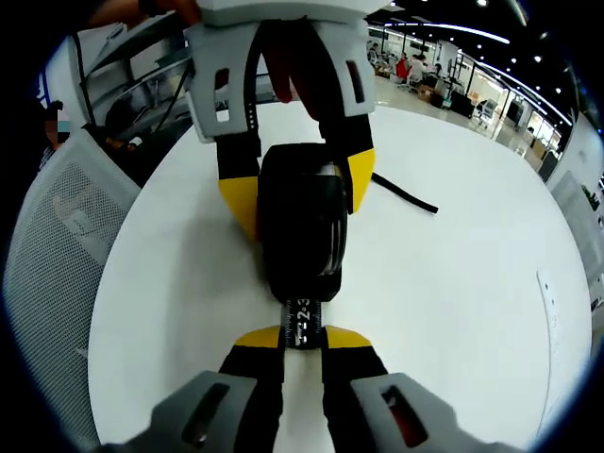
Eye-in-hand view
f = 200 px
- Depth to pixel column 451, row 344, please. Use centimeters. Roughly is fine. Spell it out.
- Eleven centimetres
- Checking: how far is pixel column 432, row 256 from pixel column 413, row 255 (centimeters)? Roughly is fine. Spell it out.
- Two centimetres
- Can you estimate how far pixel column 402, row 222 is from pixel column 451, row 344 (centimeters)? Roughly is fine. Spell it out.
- Twelve centimetres
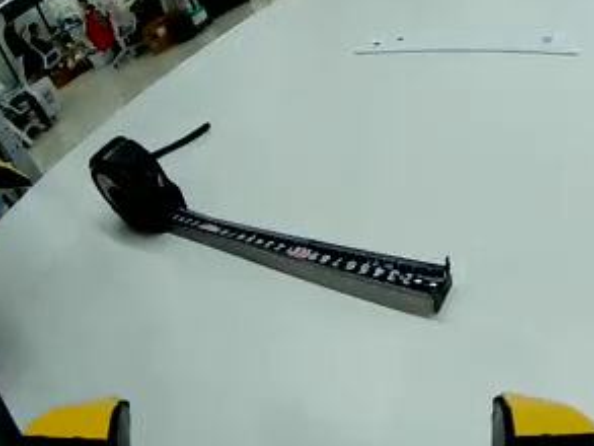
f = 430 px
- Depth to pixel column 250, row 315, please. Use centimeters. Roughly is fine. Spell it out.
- Twenty-eight centimetres
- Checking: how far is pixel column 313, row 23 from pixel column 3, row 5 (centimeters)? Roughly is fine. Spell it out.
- Six hundred forty-three centimetres
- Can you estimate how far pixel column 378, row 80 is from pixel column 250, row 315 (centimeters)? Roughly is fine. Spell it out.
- Thirty-two centimetres
